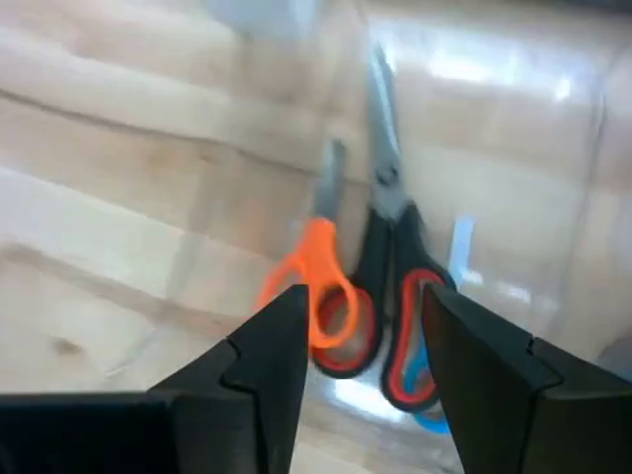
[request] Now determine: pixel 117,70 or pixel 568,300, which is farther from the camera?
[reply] That would be pixel 117,70.
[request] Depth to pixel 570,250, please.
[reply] That's 21.6 cm.
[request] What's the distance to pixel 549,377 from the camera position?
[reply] Roughly 6.1 cm from the viewpoint.
